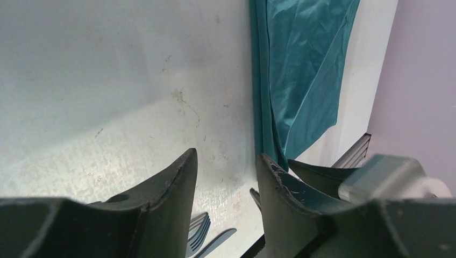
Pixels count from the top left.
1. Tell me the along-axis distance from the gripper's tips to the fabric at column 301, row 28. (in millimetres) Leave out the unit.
184
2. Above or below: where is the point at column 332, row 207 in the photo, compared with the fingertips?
below
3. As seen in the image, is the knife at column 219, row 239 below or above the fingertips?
below
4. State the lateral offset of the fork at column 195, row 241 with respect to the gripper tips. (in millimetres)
left by 33
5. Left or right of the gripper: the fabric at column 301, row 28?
right
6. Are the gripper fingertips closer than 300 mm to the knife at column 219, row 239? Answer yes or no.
yes
